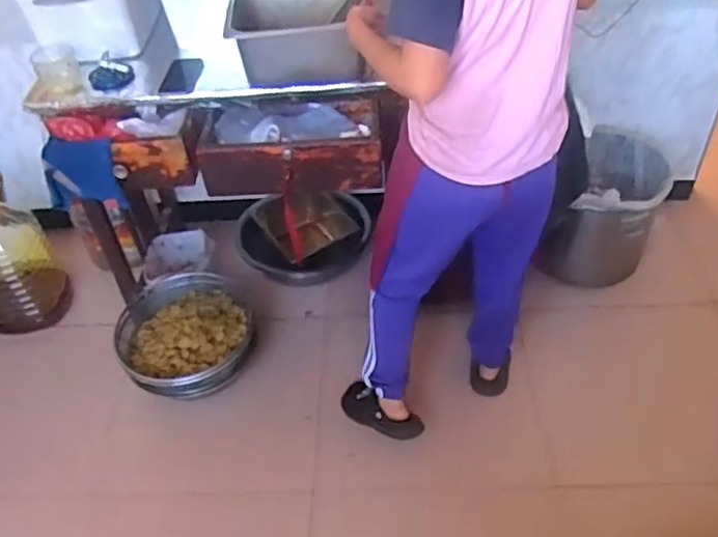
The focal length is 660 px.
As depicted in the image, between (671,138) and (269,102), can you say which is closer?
(269,102)

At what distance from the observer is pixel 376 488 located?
1.63 m

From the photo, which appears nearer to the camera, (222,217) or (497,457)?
(497,457)

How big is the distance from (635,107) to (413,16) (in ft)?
4.07

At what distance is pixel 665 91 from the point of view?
201.9cm

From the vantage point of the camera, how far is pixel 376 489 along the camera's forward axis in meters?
1.62

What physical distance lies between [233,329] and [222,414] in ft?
0.76

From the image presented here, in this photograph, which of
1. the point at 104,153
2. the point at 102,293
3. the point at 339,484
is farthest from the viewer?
the point at 102,293

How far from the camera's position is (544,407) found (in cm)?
174.7

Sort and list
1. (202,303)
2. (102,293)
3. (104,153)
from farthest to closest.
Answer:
(102,293) → (202,303) → (104,153)

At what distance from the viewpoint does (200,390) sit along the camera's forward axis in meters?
1.70

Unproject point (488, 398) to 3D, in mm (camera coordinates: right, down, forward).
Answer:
(349, 353, 1756)

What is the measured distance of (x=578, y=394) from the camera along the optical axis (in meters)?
1.76

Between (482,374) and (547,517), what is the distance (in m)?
0.39

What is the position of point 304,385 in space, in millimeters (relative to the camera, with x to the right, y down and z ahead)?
(-154, 331, 1838)

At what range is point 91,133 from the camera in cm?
146.7

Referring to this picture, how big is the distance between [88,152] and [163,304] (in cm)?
53.7

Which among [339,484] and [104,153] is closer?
[104,153]

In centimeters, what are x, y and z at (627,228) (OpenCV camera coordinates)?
(74.1, -10.9, 181.6)

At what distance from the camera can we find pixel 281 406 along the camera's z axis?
5.884 feet

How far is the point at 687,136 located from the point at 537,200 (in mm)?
1035

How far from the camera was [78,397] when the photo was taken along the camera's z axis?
5.815 ft

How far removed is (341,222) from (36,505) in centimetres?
120.2
